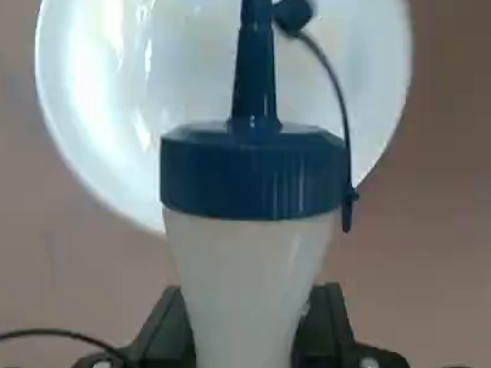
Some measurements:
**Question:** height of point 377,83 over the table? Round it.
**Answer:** 2 centimeters

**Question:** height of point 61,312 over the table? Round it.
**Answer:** 0 centimeters

